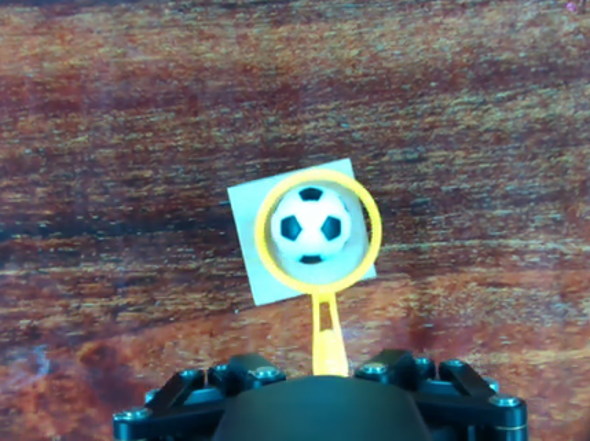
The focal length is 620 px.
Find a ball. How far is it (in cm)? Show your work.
Position in the image: (311, 221)
Endpoints: (271, 224), (351, 224)
Apparent size = 351 - 271 = 80 px
Actual size ~ 3.4 cm
Distance from the camera = focal length * actual size / apparent size = 620 * 3.4 / 80 = 26.4 cm
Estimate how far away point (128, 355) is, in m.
0.358
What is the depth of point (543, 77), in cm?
35.0
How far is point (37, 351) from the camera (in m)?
0.357
